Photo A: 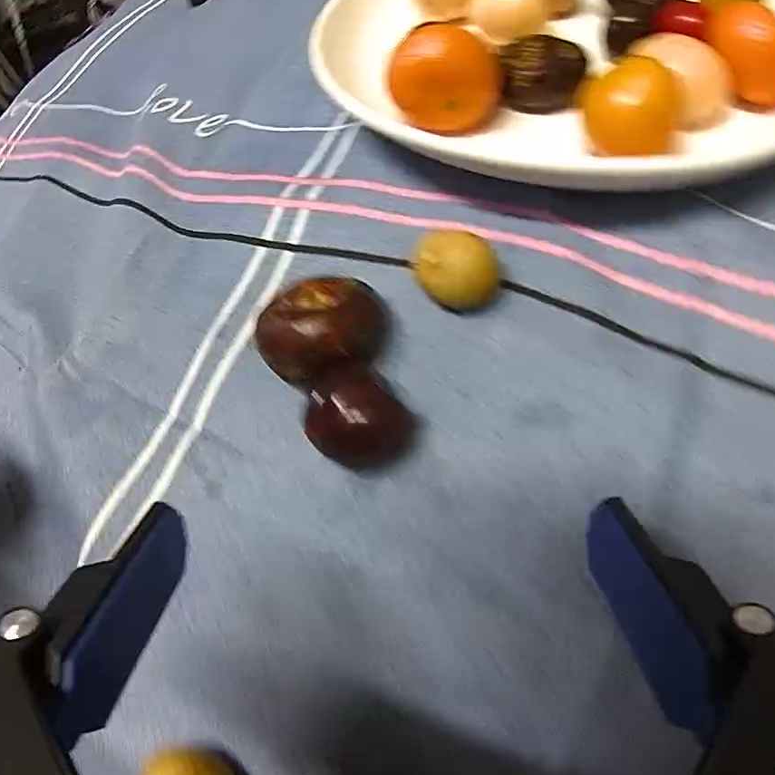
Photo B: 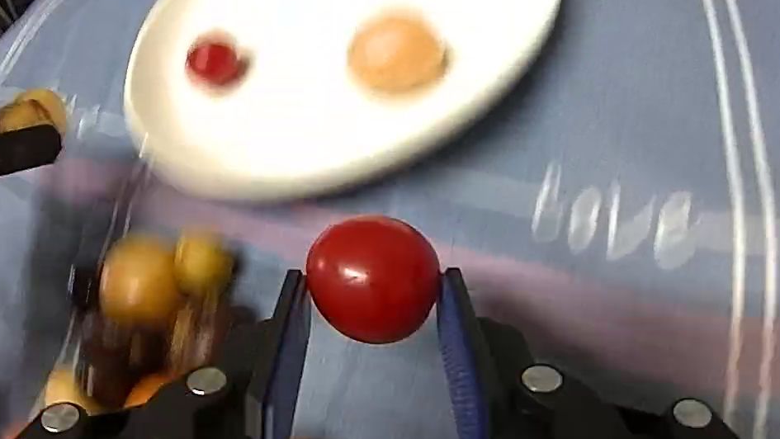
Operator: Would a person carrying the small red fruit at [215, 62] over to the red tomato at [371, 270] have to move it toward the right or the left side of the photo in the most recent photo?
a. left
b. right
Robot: b
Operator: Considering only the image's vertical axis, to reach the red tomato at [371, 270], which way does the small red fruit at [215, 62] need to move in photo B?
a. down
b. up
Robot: a
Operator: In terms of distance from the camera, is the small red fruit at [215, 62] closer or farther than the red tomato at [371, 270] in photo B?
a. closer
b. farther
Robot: b
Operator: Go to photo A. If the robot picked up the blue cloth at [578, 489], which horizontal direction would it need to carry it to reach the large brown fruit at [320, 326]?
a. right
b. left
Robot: b
